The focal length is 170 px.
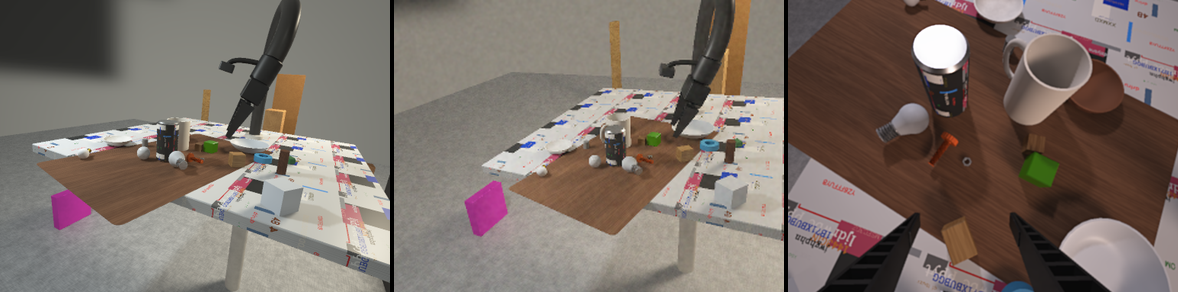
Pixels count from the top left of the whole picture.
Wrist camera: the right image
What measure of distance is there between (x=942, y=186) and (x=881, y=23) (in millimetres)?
351

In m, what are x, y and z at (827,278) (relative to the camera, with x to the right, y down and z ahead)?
(-0.214, 0.180, 0.213)

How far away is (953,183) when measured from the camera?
0.264 meters

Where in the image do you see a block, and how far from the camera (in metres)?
(959, 241), 0.209 metres

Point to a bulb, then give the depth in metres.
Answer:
(905, 122), 0.237 metres

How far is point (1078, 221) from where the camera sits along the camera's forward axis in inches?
10.77

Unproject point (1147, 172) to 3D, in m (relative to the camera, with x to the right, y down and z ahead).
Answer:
(0.277, 0.045, 0.309)

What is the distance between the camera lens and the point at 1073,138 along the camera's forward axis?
12.18 inches

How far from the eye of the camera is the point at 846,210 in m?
0.236

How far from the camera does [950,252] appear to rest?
0.671 ft

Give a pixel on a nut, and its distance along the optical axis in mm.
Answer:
(966, 158), 270 mm

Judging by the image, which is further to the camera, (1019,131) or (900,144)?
(1019,131)

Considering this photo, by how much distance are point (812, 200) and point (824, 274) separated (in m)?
0.103

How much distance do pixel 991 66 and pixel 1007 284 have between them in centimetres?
36.3

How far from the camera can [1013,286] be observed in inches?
9.10

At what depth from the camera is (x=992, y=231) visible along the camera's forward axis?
25.4cm

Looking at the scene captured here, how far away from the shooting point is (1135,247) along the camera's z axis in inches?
10.07

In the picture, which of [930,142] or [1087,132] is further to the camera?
[1087,132]

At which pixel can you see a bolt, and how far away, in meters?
(942, 147), 0.259 meters

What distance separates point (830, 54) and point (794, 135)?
0.162 meters
